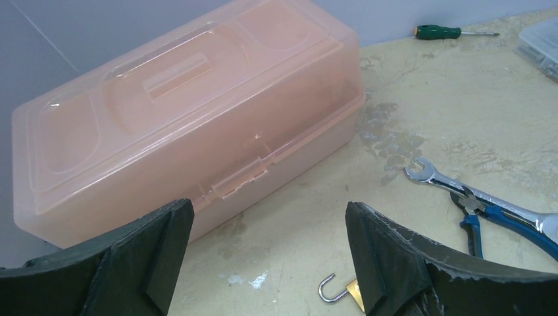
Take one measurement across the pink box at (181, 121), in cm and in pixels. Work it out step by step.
True size ≈ 26.6 cm
Edges: (144, 45), (230, 218)
Size in pixels = sqrt((230 - 144)^2 + (218 - 45)^2) = 193 px
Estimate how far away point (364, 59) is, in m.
0.594
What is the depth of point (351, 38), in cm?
32.4
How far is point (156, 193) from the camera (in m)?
0.308
